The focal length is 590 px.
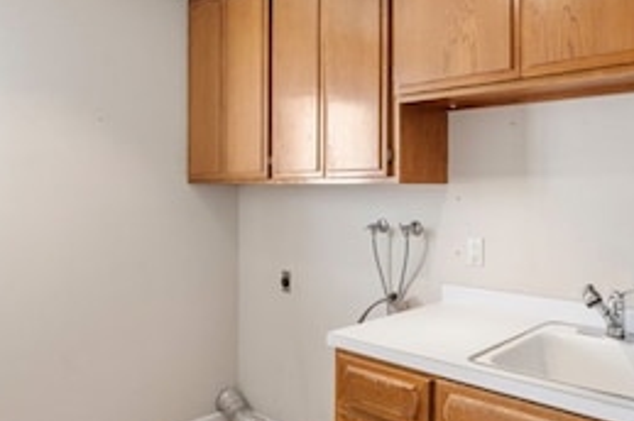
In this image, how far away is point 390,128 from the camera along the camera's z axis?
2.18 metres

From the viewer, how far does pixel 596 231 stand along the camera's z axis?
6.21ft

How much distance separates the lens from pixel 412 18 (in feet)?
6.71

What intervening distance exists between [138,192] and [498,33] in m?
2.08

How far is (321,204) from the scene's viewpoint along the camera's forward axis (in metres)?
3.00

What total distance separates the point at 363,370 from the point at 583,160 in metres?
1.04

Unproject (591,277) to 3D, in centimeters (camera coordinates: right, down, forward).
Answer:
(98, 24, 191)

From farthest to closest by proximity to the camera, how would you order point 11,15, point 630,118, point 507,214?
1. point 11,15
2. point 507,214
3. point 630,118

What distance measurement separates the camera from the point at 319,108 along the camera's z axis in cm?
248

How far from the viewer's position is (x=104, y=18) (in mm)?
3065

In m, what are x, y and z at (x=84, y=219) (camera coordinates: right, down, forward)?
(-1.02, 0.03, 3.07)

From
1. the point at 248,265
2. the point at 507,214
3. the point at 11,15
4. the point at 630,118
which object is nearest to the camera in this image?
the point at 630,118

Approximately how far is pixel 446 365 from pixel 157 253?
2058 millimetres

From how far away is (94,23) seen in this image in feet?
9.97

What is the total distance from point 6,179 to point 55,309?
61 centimetres

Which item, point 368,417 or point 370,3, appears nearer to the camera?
point 368,417

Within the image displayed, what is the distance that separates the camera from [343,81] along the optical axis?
2348 millimetres

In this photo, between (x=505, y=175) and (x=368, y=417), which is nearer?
(x=368, y=417)

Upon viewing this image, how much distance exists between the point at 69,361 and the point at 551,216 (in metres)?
2.30

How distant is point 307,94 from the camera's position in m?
2.55

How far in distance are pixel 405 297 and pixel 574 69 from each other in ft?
4.36

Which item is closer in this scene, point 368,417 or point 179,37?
point 368,417

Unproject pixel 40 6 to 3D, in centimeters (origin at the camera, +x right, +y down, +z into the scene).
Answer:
(-115, -91, 290)
